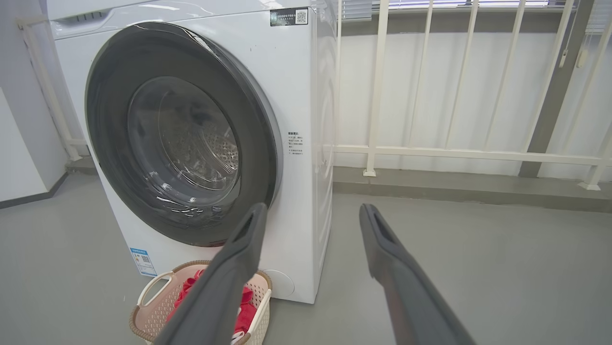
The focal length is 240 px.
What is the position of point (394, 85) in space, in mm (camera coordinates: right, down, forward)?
(480, -581, 1263)

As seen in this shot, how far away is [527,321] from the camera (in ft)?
2.009

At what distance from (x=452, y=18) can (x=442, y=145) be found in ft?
2.046

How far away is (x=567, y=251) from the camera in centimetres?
84.4

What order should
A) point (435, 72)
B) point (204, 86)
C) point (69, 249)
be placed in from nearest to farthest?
1. point (204, 86)
2. point (69, 249)
3. point (435, 72)

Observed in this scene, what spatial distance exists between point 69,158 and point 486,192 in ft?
8.853

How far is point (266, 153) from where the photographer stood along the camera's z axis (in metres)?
0.450

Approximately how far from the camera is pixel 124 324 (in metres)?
0.649

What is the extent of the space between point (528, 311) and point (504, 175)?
985 millimetres

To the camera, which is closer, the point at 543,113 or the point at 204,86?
the point at 204,86

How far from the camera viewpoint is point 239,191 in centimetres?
54.0

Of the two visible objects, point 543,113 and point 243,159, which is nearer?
point 243,159

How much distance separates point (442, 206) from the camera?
1206 mm

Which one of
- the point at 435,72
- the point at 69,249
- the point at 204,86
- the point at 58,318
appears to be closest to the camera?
the point at 204,86

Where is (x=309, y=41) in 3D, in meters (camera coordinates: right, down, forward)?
(0.007, -0.256, 0.394)

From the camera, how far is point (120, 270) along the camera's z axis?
849 millimetres

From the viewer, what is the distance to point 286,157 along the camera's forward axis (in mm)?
490

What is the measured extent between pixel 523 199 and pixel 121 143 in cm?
167.0

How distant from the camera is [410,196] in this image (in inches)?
50.72

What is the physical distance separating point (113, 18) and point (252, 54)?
307 mm

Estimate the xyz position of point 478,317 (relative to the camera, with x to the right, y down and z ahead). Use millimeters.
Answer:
(484, 347, 638)

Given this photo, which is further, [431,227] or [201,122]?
[431,227]

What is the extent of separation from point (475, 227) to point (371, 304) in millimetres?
671
